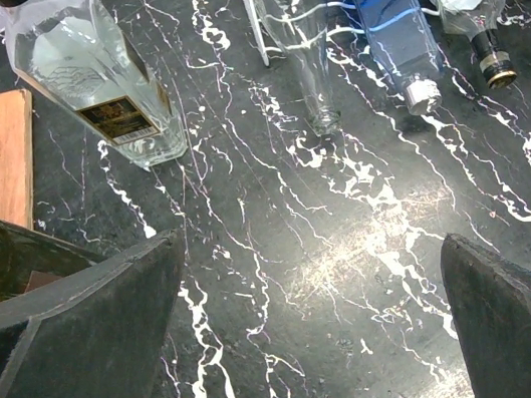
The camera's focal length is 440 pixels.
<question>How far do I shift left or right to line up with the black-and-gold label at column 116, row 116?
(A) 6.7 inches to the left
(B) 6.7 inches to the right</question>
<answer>A</answer>
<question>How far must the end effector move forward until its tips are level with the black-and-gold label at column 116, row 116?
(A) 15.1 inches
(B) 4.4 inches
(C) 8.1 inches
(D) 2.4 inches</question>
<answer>C</answer>
